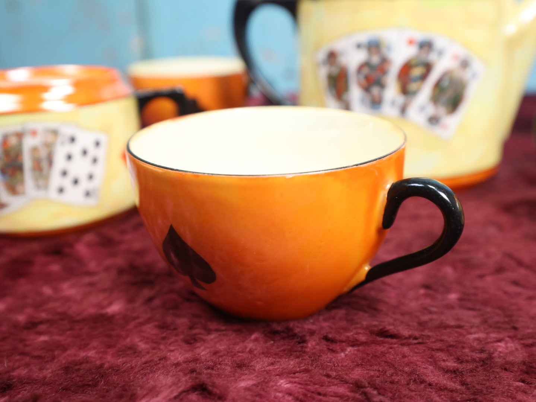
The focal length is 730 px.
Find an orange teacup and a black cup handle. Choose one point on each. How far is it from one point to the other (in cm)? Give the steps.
Orange teacup: pixel (278, 203), depth ≈ 21.5 cm
Black cup handle: pixel (439, 244), depth ≈ 22.7 cm
Difference across the image ≈ 5.2 cm
Depth difference = 22.7 - 21.5 = 1.2 cm
Straight-line distance = √(difference across the image² + depth difference²) = √(5.2² + 1.2²) = 5.3 cm
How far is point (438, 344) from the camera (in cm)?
23.5
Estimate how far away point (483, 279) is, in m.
0.27
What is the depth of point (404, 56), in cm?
31.2
